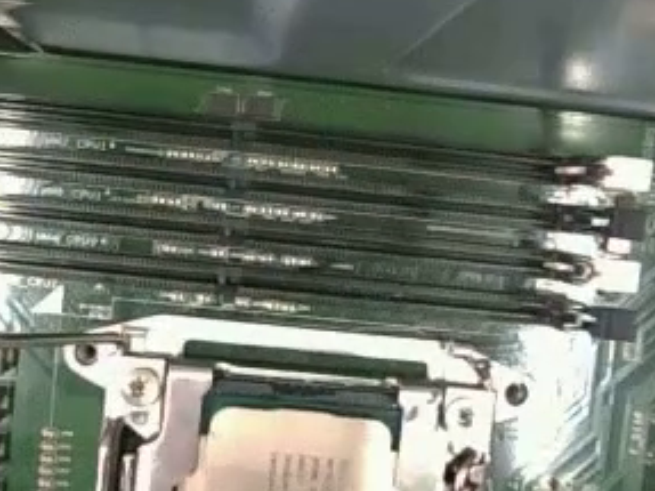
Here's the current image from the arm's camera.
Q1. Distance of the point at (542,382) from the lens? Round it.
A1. Approx. 0.20 meters.

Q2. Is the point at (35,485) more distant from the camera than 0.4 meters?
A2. No.

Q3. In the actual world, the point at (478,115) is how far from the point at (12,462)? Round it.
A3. Approx. 0.13 meters.

